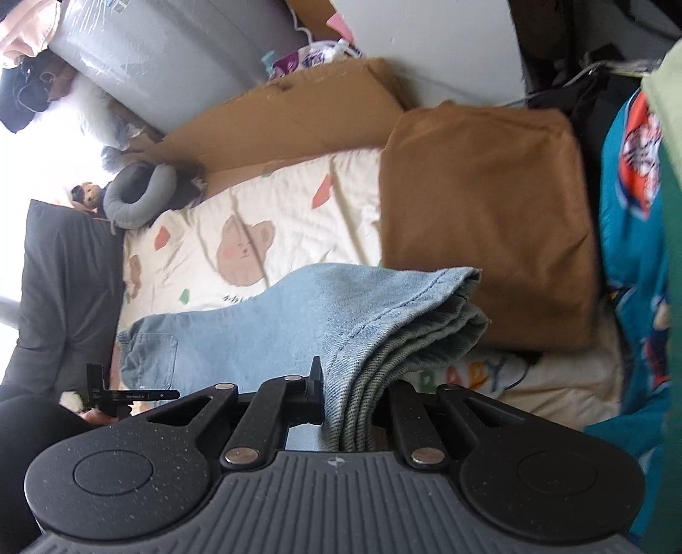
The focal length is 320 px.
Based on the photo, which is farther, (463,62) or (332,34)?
(332,34)

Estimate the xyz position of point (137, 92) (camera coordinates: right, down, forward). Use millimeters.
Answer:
(-576, -560, 626)

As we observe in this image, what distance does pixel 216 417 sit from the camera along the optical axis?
0.07 metres

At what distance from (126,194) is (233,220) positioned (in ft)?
1.72

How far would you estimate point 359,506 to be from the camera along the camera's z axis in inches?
1.64

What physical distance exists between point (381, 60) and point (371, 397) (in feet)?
1.60

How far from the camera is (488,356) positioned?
368 mm

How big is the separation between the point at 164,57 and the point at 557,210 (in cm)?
83.7

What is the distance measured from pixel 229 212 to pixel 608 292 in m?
0.82

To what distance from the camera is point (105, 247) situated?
87.4cm

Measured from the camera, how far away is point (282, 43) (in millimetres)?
620

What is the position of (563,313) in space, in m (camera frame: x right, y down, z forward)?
(0.255, 0.027, 0.296)

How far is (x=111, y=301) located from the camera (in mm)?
923

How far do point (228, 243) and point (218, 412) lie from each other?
717 mm

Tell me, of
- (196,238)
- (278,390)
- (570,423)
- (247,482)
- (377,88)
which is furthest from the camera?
(196,238)

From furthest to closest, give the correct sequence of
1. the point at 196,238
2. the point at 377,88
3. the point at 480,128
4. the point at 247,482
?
the point at 196,238
the point at 377,88
the point at 480,128
the point at 247,482

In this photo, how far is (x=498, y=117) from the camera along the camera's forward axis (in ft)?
1.14

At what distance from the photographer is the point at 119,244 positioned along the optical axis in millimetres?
914

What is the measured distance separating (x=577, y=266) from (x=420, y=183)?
8.67 inches

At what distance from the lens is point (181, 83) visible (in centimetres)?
59.7

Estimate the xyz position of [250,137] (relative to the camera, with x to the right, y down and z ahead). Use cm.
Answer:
(-22.6, -38.3, 70.6)

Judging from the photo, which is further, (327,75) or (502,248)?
(327,75)

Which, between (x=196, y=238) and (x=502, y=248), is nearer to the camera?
(x=502, y=248)
